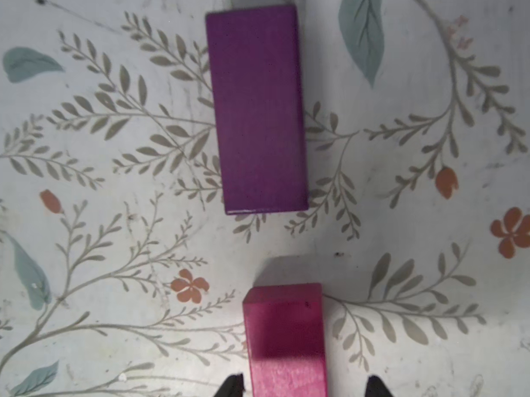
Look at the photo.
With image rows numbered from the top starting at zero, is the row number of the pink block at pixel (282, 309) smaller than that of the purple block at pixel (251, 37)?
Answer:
No
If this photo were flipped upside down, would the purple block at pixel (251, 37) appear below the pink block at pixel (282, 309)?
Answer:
Yes
